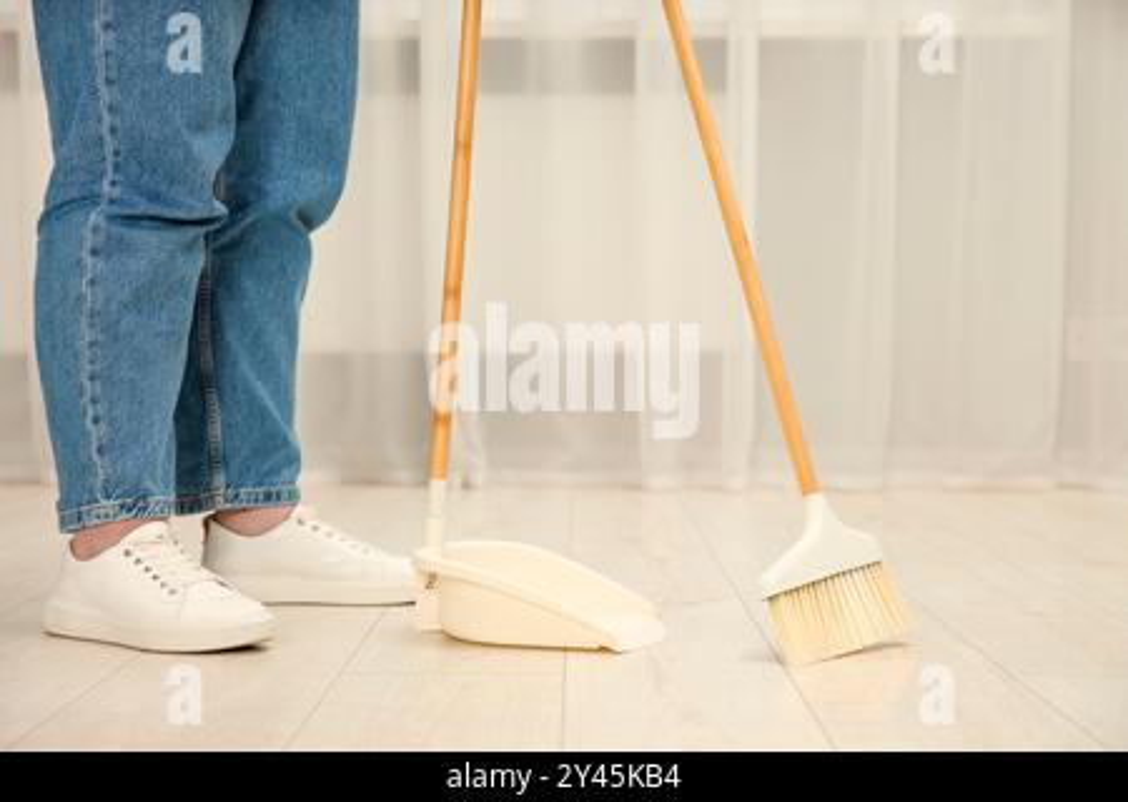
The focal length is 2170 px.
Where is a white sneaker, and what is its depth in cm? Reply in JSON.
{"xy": [151, 600], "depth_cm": 233.4}
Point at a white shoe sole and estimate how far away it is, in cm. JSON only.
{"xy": [149, 635], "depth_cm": 233.7}
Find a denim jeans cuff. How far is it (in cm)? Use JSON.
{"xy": [236, 499], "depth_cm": 257.7}
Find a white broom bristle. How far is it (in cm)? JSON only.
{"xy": [838, 615], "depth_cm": 230.8}
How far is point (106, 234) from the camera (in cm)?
230.2
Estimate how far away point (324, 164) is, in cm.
259.8
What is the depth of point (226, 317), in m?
2.549
